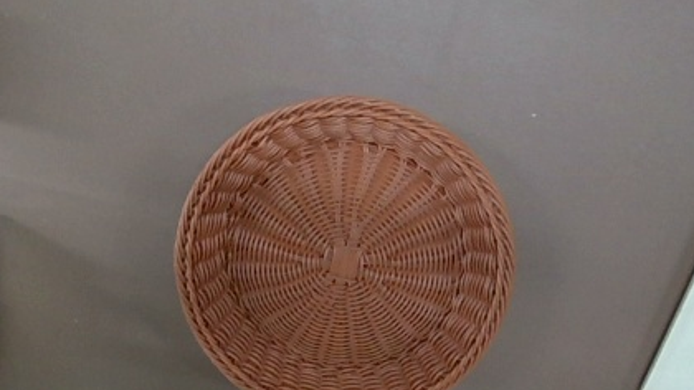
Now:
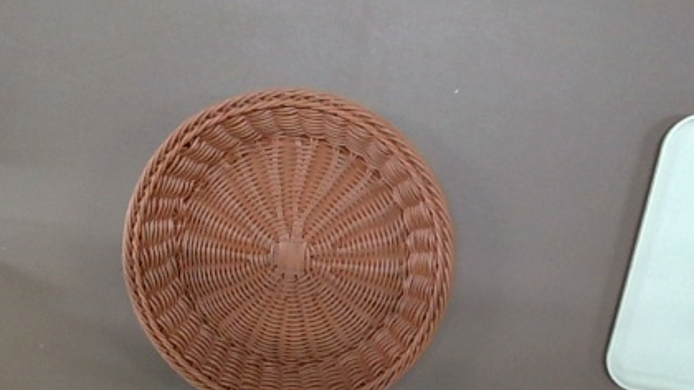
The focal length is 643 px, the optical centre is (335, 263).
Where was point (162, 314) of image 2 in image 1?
[208, 308]
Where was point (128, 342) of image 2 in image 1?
[164, 327]
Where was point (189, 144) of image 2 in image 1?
[257, 143]
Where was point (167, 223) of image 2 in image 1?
[221, 217]
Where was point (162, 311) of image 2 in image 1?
[208, 305]
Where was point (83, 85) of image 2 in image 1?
[145, 61]
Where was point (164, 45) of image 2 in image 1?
[236, 30]
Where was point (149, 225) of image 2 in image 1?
[205, 218]
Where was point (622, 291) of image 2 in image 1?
[665, 331]
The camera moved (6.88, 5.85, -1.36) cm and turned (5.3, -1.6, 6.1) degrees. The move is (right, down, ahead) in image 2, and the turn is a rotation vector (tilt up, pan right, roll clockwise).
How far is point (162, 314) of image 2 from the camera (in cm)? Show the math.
Same point in image 1: (208, 308)
Lens distortion: small
Without the rotation = (208, 308) rotated by (-5.3, 1.6, -6.1) degrees = (234, 380)
Disparity in x = 234 - 162 = 72 px
Pixels from centre = 234 - 335 = -101 px
Depth = (focal length · move right - pixels from centre · move ahead) / disparity = (643 · 6.88 - (-101) · (-1.36)) / 72 = (4423.84 - 137.36) / 72 = 4286.48 / 72 = 59.5 cm
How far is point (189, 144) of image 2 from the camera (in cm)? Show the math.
Same point in image 1: (257, 143)
Lens distortion: small
Without the rotation = (257, 143) rotated by (-5.3, 1.6, -6.1) degrees = (267, 212)
Disparity in x = 267 - 189 = 78 px
Pixels from centre = 267 - 335 = -68 px
Depth = (focal length · move right - pixels from centre · move ahead) / disparity = (643 · 6.88 - (-68) · (-1.36)) / 78 = (4423.84 - 92.48) / 78 = 4331.36 / 78 = 55.5 cm
